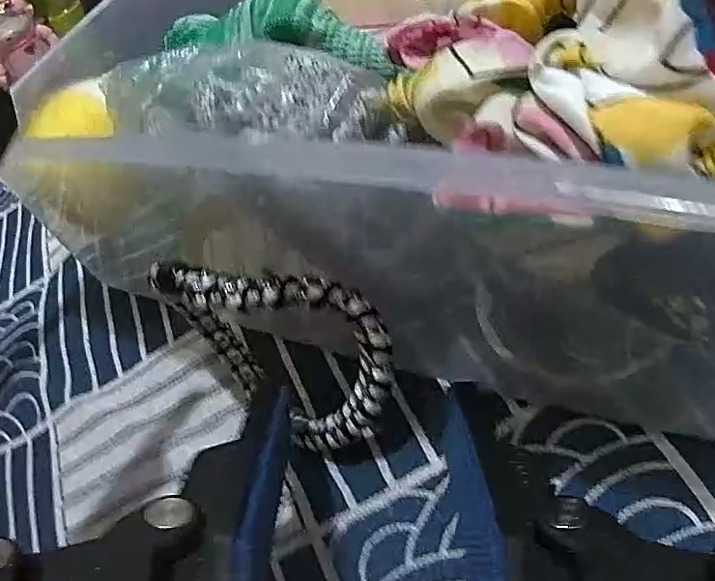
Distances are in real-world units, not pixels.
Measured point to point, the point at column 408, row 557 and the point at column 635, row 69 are 0.098 meters apart.
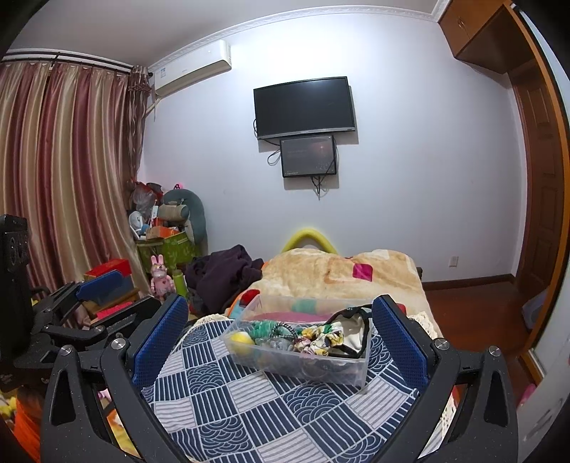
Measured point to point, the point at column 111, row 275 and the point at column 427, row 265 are 1.921 meters apart.
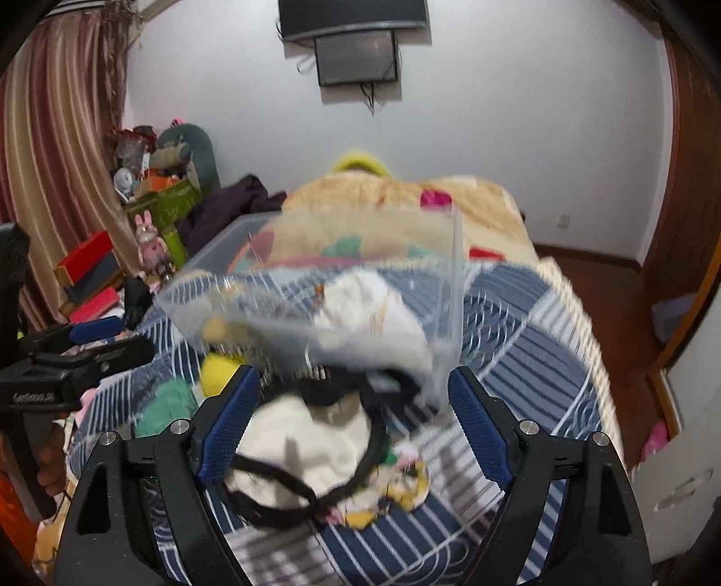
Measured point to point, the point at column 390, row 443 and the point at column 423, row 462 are 0.023 meters apart.
